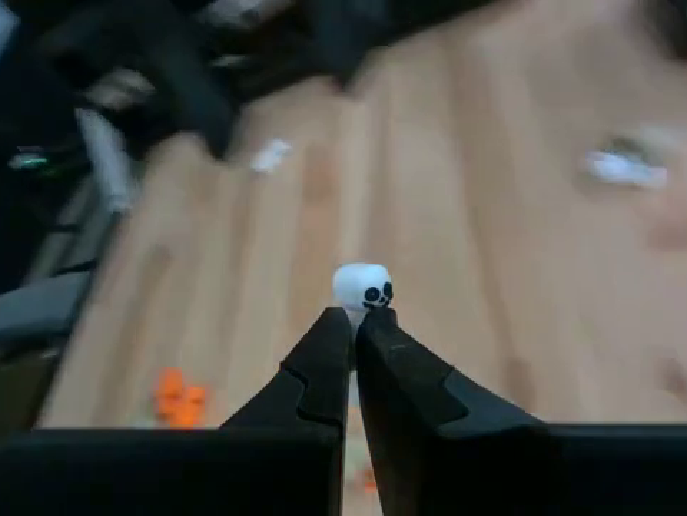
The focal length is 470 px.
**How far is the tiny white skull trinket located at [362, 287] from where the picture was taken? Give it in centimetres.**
10.8 centimetres

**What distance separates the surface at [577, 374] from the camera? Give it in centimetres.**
23.2 centimetres

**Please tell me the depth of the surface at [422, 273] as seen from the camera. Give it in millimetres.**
305 millimetres

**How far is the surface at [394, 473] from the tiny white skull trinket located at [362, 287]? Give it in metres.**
0.042 metres

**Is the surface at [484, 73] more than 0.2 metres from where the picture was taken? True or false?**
True

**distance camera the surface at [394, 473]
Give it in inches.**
3.0 inches

